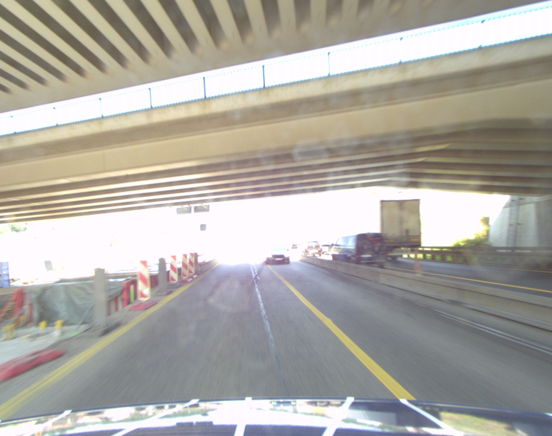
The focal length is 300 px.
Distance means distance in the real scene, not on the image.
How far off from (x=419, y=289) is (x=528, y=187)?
13841 millimetres

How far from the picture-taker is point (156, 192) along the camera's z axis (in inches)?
680

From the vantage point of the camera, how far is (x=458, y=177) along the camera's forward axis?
1806cm

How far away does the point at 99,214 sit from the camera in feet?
74.5

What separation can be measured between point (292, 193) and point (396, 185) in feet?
21.7

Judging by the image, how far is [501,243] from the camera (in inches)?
868

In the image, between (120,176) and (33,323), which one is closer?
(33,323)

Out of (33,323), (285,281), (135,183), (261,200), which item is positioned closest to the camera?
(33,323)

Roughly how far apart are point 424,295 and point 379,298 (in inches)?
43.1

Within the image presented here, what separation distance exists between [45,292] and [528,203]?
2667 cm

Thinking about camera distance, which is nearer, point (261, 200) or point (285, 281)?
point (285, 281)

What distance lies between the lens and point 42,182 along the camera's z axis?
46.2ft

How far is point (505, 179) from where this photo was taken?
1773 centimetres

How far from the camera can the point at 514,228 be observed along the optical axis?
2145cm

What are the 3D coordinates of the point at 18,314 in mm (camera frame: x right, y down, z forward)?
(-8708, 3209, 9085)

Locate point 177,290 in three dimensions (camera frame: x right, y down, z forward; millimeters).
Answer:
(-3786, 2747, 10969)

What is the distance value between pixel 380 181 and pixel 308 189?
13.8 ft

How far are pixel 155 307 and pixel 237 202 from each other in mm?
14369

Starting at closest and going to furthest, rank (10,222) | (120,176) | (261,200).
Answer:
(120,176)
(261,200)
(10,222)

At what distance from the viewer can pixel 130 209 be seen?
74.7ft

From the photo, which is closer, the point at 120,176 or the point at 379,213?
the point at 120,176

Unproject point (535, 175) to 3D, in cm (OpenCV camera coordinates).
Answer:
(1226, -193, 1592)

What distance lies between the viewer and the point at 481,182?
1767 cm
